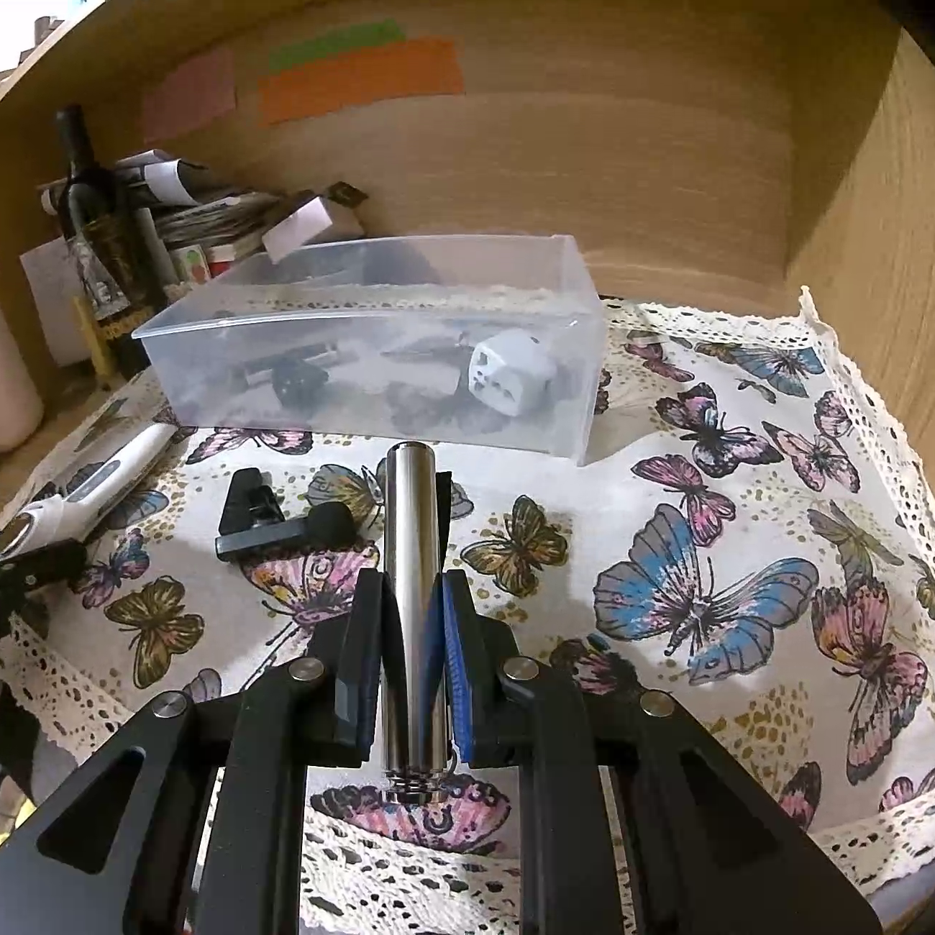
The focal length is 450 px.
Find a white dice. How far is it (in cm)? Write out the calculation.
Position in the image: (512, 371)
Edge pixels: (474, 349), (544, 391)
Size in pixels = √((544 − 474)² + (391 − 349)²) = 82 px
True size ≈ 3.6 cm
Distance = focal length × true size ÷ size in pixels = 450 × 3.6 ÷ 82 = 19.8 cm
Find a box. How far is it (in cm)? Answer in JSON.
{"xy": [360, 336], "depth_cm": 19.2}
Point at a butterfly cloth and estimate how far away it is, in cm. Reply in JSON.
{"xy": [728, 557], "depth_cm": 15.0}
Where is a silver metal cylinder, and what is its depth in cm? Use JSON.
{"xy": [412, 651], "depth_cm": 10.1}
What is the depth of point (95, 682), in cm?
13.7
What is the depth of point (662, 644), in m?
0.131
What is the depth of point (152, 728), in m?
0.057
